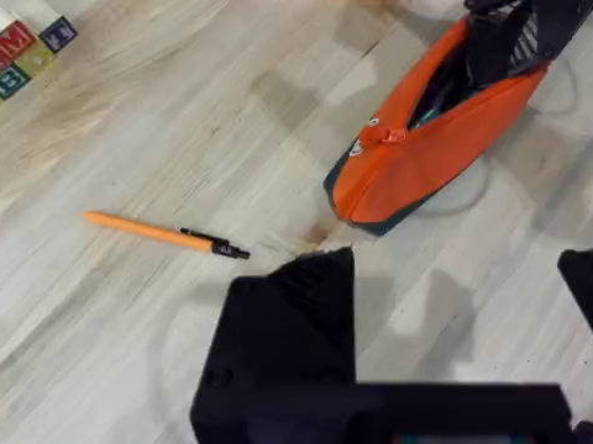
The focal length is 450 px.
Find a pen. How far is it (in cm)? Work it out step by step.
Location: (184, 238)
Edge pixels: (83, 213), (249, 252)
Apparent span = sqrt((249 - 83)**2 + (252 - 213)**2) = 171 px
Physical span ~ 14.6 cm
Distance from the camera = focal length * physical span / apparent span = 450 * 14.6 / 171 = 38.4 cm
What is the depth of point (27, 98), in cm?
40.8
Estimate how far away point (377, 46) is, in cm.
46.1
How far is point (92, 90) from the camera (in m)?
0.416
